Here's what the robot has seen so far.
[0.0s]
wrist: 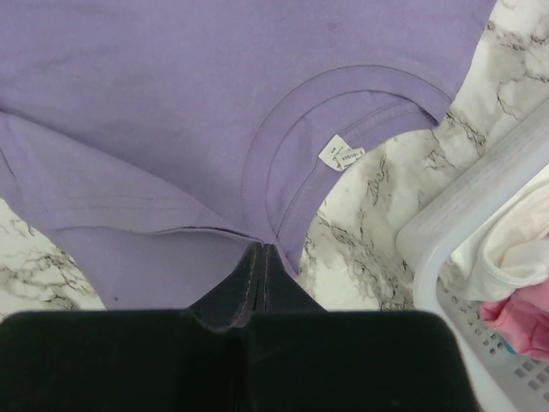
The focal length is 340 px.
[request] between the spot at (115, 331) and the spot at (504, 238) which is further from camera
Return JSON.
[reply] {"answer": "spot at (504, 238)"}
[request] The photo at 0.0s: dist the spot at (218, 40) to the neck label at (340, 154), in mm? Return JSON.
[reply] {"answer_mm": 129}
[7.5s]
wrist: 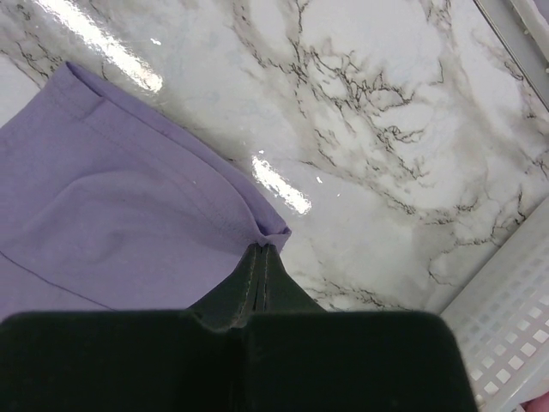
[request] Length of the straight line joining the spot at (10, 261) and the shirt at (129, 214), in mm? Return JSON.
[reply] {"answer_mm": 79}
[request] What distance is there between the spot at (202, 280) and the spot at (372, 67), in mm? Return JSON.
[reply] {"answer_mm": 187}
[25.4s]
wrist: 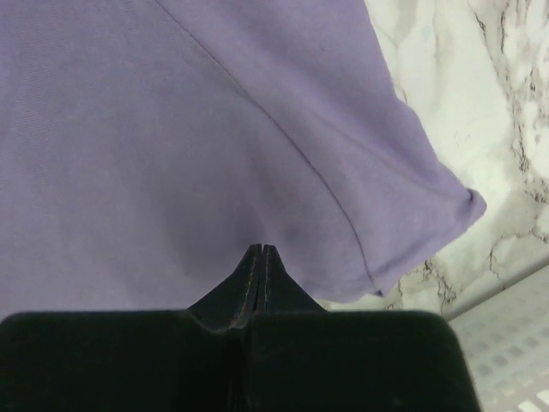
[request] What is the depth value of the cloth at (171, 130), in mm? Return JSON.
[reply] {"answer_mm": 129}
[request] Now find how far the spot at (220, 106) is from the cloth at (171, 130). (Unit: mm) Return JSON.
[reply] {"answer_mm": 20}
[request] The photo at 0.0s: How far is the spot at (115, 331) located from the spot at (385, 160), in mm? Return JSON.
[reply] {"answer_mm": 283}
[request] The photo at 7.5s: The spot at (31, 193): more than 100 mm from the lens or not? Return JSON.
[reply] {"answer": true}
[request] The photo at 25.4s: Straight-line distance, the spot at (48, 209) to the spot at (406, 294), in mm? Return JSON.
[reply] {"answer_mm": 198}
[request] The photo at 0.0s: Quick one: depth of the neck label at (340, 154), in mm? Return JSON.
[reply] {"answer_mm": 280}
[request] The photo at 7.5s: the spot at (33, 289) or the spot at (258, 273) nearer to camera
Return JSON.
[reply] {"answer": "spot at (258, 273)"}
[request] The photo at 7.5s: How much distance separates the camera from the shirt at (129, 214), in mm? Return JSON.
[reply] {"answer_mm": 212}
